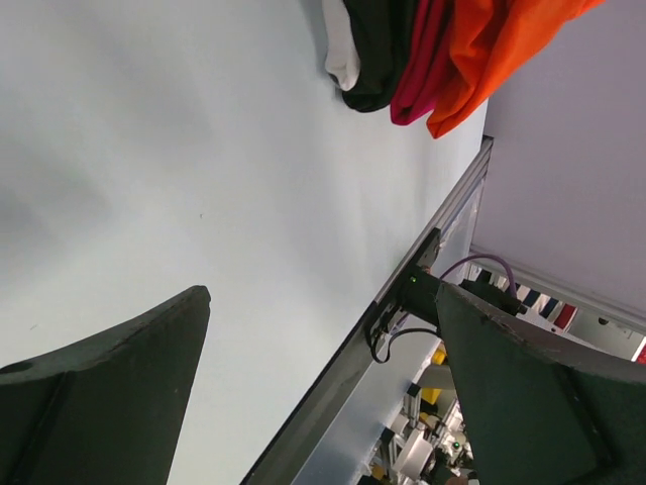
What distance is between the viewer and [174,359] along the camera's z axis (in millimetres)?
114

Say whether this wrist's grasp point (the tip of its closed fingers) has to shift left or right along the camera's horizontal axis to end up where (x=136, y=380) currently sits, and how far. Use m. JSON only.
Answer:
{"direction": "left", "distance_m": 0.043}

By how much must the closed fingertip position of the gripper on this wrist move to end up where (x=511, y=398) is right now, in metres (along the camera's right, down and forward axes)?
(0.045, 0.018, -0.059)

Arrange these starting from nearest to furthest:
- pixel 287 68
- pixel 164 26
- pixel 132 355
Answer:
pixel 132 355 < pixel 164 26 < pixel 287 68

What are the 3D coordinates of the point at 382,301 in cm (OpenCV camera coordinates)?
(7.2, 7.3, 51.4)

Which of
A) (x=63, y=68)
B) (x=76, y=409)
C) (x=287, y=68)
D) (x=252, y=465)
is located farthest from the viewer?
(x=252, y=465)

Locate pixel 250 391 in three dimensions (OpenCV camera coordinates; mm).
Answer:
(-64, 123, 332)

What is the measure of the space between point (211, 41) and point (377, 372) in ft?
1.795

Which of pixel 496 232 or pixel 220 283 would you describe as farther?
pixel 496 232

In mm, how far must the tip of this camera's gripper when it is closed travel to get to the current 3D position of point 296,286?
179

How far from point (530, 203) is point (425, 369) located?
50.7 cm

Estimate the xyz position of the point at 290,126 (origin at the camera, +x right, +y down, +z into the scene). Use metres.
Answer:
(-0.023, -0.074, 0.245)

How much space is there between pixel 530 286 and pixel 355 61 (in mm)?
742

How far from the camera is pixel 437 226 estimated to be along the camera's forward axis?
59.4 cm

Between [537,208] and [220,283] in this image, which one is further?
[537,208]

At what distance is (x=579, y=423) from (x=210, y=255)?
0.201 meters

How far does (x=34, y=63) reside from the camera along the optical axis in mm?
130

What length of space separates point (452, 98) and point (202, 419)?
280 mm

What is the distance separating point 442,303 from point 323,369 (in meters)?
0.333

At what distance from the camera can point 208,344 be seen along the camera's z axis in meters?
0.262

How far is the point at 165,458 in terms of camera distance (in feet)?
0.356

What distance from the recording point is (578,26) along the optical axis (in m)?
0.482

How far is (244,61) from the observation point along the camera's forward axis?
199 mm

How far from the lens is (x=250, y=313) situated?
11.33 inches

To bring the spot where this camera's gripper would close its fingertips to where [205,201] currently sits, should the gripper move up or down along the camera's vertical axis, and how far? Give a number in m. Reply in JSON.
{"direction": "up", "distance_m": 0.041}

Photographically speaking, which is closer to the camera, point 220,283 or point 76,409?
point 76,409

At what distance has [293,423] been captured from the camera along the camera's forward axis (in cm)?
42.6
